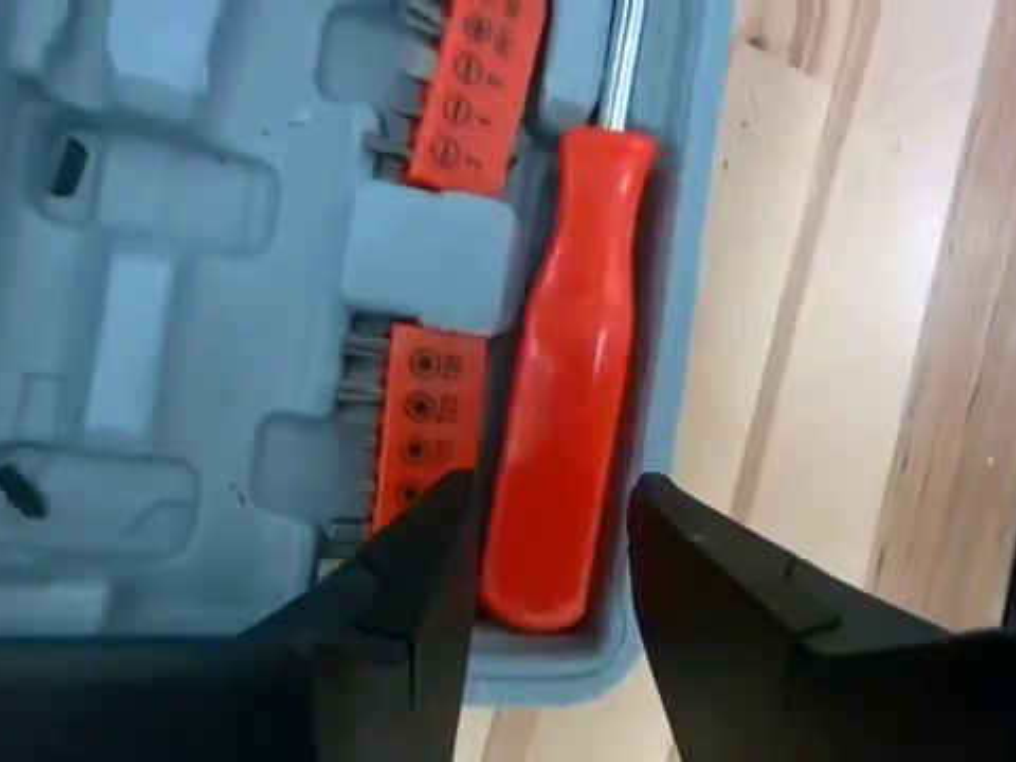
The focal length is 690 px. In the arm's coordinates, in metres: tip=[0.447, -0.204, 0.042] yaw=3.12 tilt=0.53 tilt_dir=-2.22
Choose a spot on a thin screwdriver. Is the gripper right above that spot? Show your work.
Thin screwdriver: at (572, 360)
Spot straight below the gripper: (552, 505)
Error right in the image ≈ 0.003 m
Error up in the image ≈ 0.024 m
Image right, in the arm's axes = (cos(yaw), sin(yaw)) = (cos(3.12), sin(3.12)) = (-1.000, 0.022)
Image up, in the arm's axes = (-sin(yaw), cos(yaw)) = (-0.022, -1.000)
Move = error right · image right + error up · image up = 0.003 · (-1.000, 0.022) + 0.024 · (-0.022, -1.000) = (-0.004, -0.024) m
Target = tip + move = (0.447, -0.204) + (-0.004, -0.024) = (0.443, -0.228) m
Distance to move = √((-0.004)² + (-0.024)²) = 0.024 m
Lined up (within 0.02 m)? 0.024 ≥ 0.02, so no
